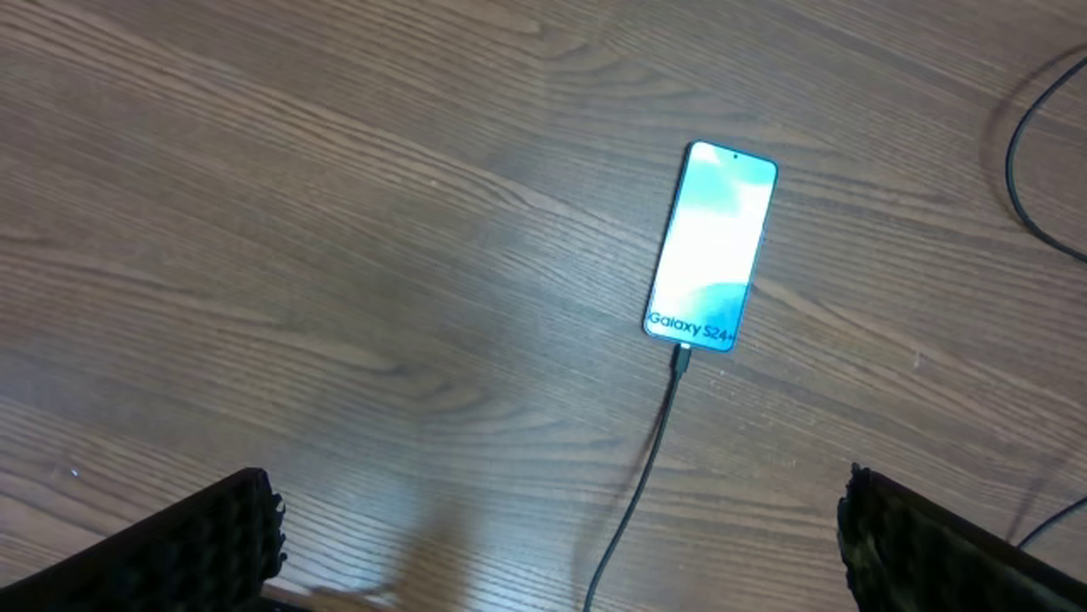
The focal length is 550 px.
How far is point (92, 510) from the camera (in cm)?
40.6
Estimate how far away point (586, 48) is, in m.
0.43
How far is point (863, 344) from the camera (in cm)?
45.6
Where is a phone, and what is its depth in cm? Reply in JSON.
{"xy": [726, 177], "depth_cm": 43.2}
